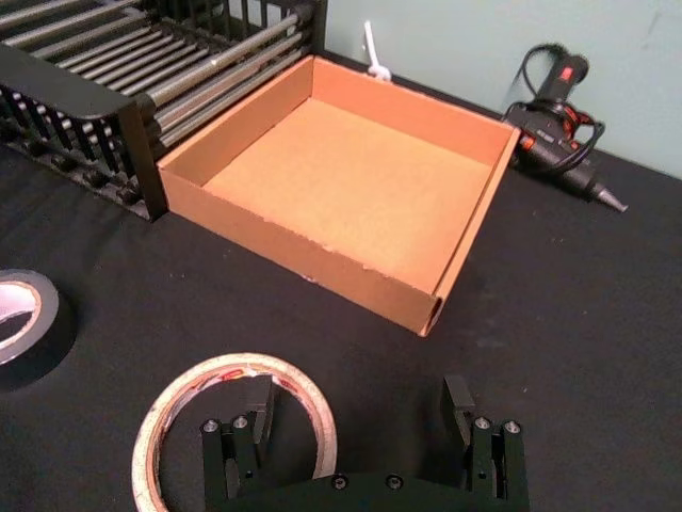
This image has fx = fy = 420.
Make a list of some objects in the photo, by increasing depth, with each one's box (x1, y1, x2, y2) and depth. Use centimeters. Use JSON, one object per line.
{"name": "beige masking tape roll", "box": [132, 353, 337, 512], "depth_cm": 19.9}
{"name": "gray duct tape roll", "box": [0, 270, 75, 390], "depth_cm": 20.6}
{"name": "black metal roller rack", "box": [0, 0, 326, 220], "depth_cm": 23.0}
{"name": "brown cardboard box", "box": [159, 58, 518, 335], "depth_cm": 33.1}
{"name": "black heat gun", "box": [504, 44, 627, 212], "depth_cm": 34.5}
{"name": "white plastic hook", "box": [364, 20, 391, 81], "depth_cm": 44.0}

